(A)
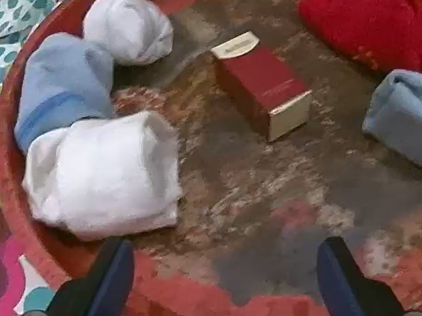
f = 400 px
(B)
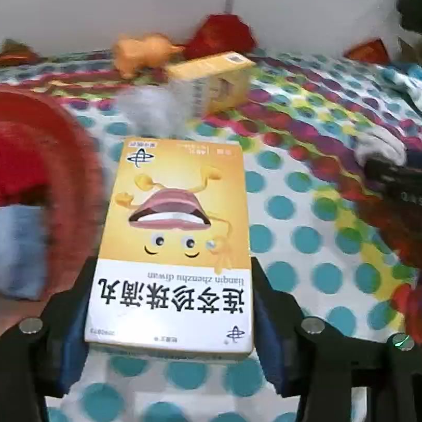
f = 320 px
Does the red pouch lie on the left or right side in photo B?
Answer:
Left
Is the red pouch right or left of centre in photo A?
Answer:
Right
